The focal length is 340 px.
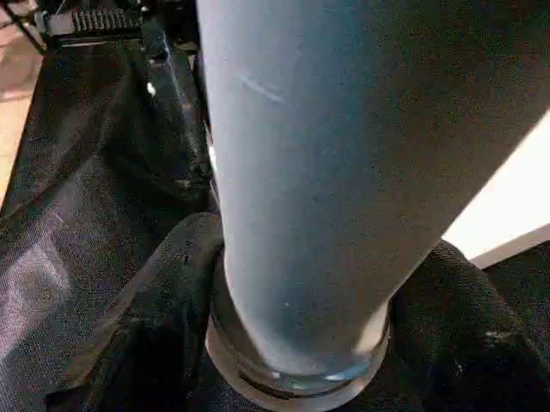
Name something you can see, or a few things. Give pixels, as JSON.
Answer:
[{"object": "tube", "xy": [343, 172]}]

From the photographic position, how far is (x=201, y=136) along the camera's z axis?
0.185 metres
